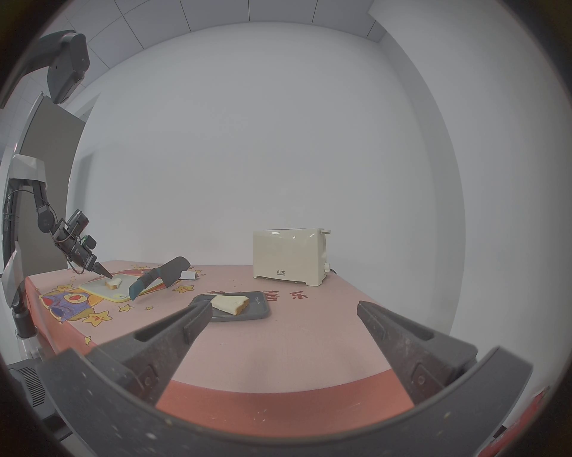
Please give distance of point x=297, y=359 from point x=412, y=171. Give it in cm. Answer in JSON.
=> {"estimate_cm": 114.7}
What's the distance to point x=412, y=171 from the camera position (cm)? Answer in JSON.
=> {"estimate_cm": 77.8}
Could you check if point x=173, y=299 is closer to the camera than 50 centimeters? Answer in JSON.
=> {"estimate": true}
